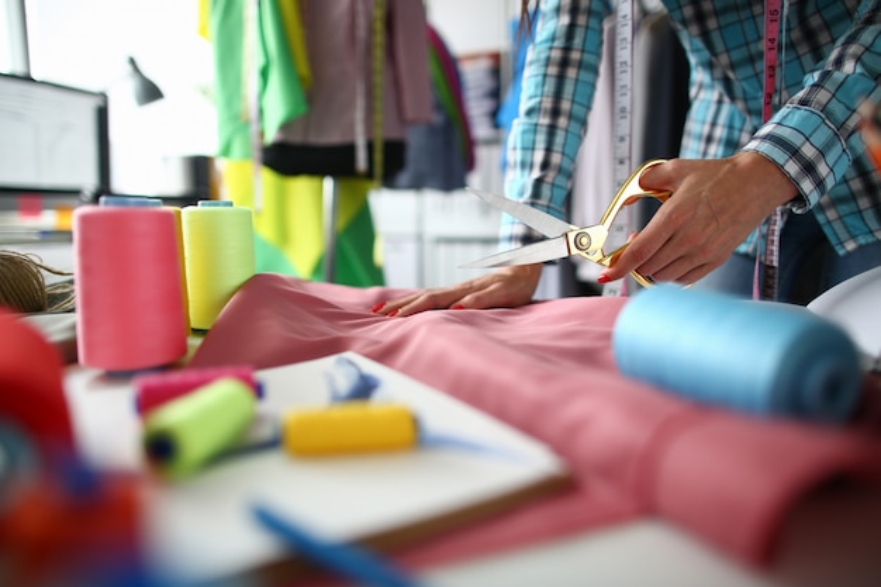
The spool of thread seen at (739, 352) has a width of 2 inches.
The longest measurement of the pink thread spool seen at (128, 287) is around 4 inches.
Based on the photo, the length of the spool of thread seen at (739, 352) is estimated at 5 inches.
